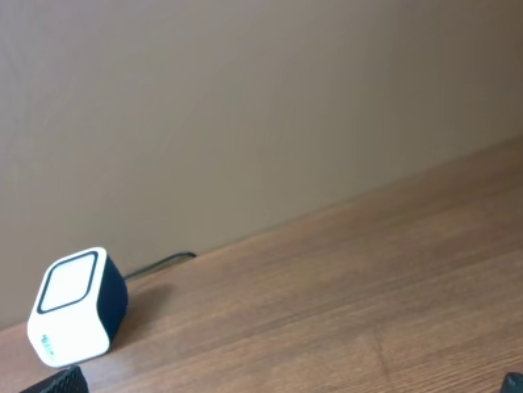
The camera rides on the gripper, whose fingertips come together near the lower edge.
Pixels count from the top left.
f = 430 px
How far does the white cube scanner at (78, 314) sit from the gripper fingertips? Roughly 17.5 inches.
